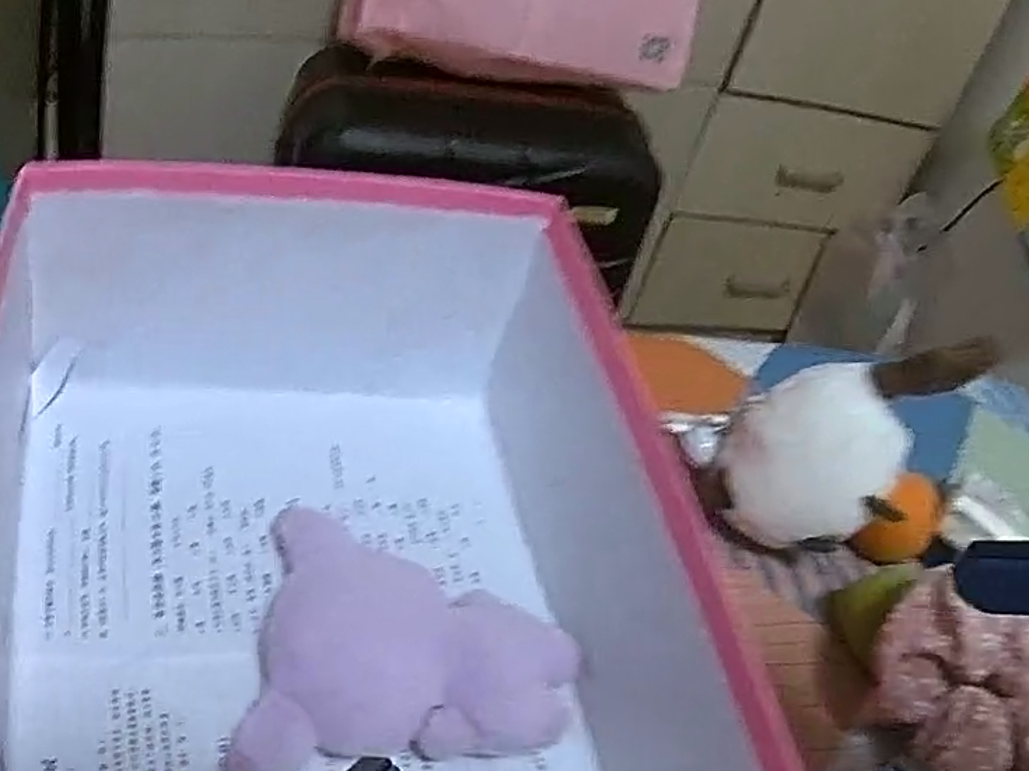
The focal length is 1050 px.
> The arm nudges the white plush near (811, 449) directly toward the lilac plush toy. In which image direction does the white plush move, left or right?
left
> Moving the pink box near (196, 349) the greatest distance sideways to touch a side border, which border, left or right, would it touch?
right
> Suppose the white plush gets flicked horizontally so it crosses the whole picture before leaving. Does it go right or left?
left
